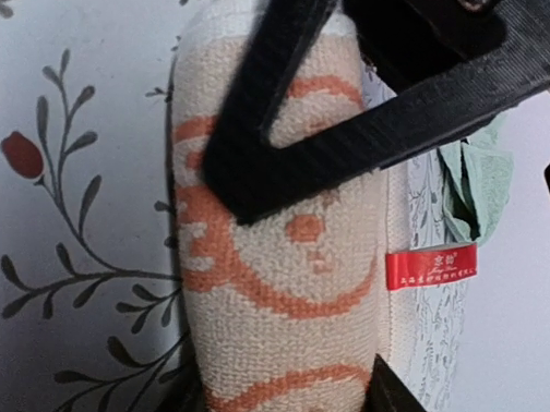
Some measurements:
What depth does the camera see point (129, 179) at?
8.4 centimeters

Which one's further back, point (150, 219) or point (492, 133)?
point (492, 133)

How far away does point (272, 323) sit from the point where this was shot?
7.1 centimeters

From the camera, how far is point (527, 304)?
47.4 centimeters

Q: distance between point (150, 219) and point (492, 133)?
52.2 centimeters

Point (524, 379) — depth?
45.8 centimeters

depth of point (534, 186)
48.4 centimeters

